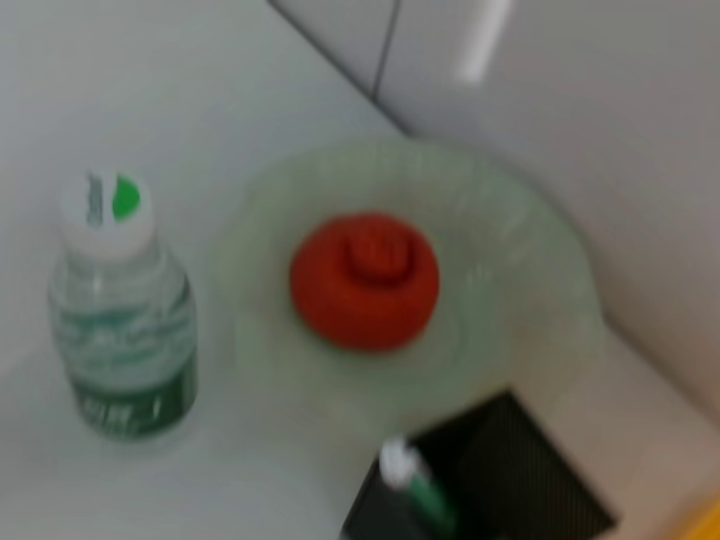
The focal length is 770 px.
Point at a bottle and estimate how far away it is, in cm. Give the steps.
Position in the image: (124, 317)
Opposite edges: (50, 313), (193, 295)
Size in pixels = √((193 - 50)² + (313 - 295)²) = 144 px
Real size ≈ 5.6 cm
Distance = focal length · real size / size in pixels = 770 · 5.6 / 144 = 29.9 cm
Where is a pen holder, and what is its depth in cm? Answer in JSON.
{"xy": [481, 521], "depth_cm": 39.2}
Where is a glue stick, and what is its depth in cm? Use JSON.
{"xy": [417, 489], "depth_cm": 31.4}
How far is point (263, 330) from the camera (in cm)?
44.4
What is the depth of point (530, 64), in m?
0.450
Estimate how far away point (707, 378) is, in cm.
46.2
